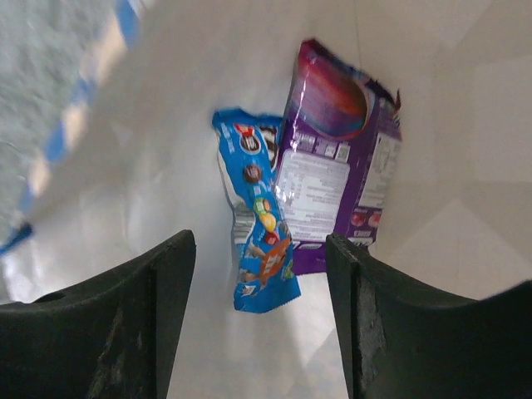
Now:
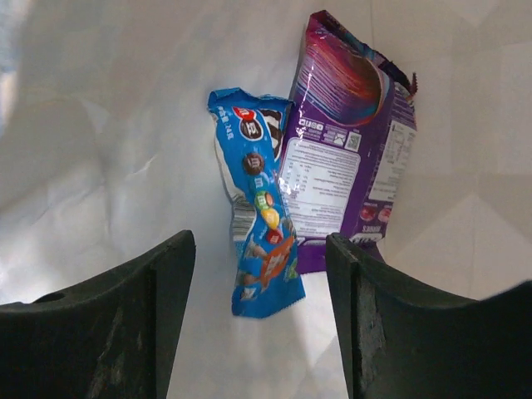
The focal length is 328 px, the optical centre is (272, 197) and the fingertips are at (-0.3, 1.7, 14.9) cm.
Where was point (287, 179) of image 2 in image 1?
[283, 188]
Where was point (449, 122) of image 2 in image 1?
[431, 134]
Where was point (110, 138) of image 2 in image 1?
[131, 153]
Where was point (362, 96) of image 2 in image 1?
[349, 112]
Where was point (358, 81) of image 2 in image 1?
[346, 98]
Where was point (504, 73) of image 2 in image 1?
[480, 89]
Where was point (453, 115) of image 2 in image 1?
[435, 127]
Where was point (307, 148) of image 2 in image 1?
[301, 159]
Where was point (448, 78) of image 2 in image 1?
[430, 94]
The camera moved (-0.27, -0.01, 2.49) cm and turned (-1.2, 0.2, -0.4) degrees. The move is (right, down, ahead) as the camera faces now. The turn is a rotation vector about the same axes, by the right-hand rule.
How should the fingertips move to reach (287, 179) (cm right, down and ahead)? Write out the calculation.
In image 1: (283, 188)
Lens distortion: small
With the camera's turn undone = (283, 188) rotated by (1.2, -0.2, 0.4) degrees = (282, 181)
Parallax in x = 282 - 287 = -5 px, too small to triangulate
Estimated depth ~ 20.4 cm
Right of the camera = (x - centre x) * depth / focal length = (287 - 272) * 20.4 / 328 = 0.9 cm
Down from the camera = (y - centre y) * depth / focal length = (179 - 197) * 20.4 / 328 = -1.1 cm
From the fingertips = (right, down, depth) - fingertips = (0.9, -1.1, 20.4) - (-0.3, 1.7, 14.9) = (1.2, -2.8, 5.5) cm
Between the fingers? no
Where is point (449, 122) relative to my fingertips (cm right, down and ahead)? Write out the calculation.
In image 1: (431, 134)
Lens distortion: small
With the camera's turn undone = (431, 134) rotated by (1.2, -0.2, 0.4) degrees = (431, 128)
Parallax in x = 431 - 449 = -18 px
Pixels from centre = 431 - 272 = 159 px
Depth = (focal length * move right - pixels from centre * move ahead) / parallax = (328 * (-0.27) - 159 * 2.49) / (-18) = (-88.56 - 395.91) / (-18) = -484.47 / (-18) = 26.9 cm
Right of the camera ~ 14.7 cm
Down from the camera ~ -6.2 cm
From the fingertips = (right, down, depth) - fingertips = (14.7, -6.2, 26.9) - (-0.3, 1.7, 14.9) = (15.0, -7.9, 12.0) cm
Between the fingers? no
